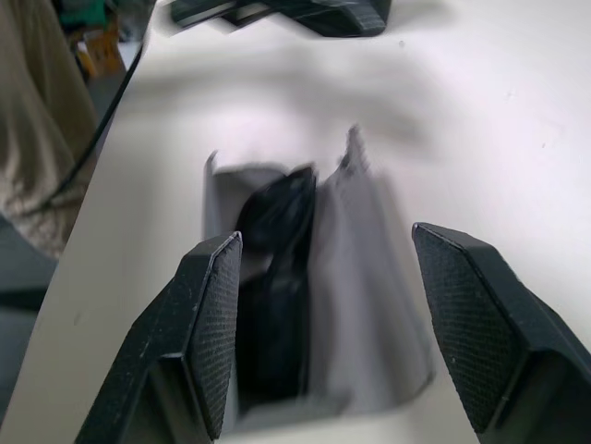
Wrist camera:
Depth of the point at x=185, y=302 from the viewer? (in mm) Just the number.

66

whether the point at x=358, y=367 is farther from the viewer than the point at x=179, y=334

yes

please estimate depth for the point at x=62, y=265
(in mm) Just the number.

214

